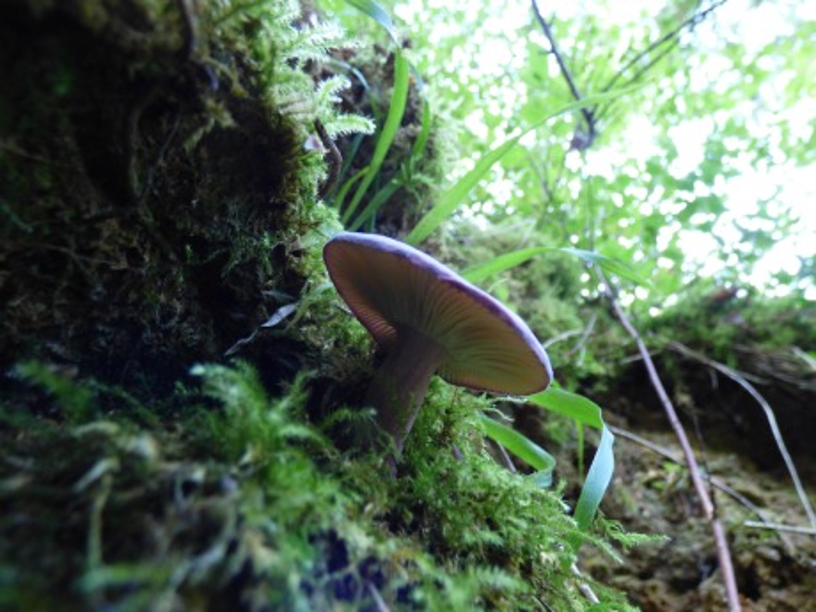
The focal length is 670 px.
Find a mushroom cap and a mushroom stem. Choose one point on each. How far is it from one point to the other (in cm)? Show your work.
Mushroom cap: pixel (437, 313), depth ≈ 12.6 cm
Mushroom stem: pixel (403, 382), depth ≈ 13.1 cm
Gap across the image ≈ 1.5 cm
Depth gap = 13.1 - 12.6 = 0.5 cm
Distance = sqrt(gap across the image^2 + depth gap^2) = sqrt(1.5^2 + 0.5^2) = 1.6 cm
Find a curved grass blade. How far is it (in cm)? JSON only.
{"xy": [385, 132], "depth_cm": 17.5}
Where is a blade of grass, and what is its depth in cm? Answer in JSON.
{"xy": [488, 162], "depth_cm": 16.2}
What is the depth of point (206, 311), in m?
0.129
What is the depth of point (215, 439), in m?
0.100
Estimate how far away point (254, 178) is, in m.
0.128
